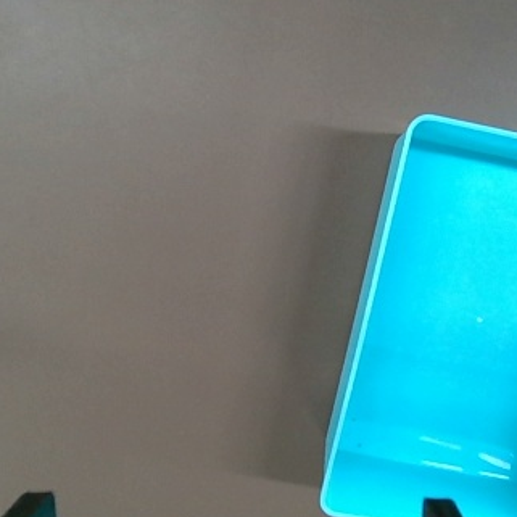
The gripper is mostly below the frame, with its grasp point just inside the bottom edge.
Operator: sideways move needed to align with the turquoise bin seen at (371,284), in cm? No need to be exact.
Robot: Right by 8 cm.
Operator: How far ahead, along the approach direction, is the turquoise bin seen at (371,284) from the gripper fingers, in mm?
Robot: 311 mm.
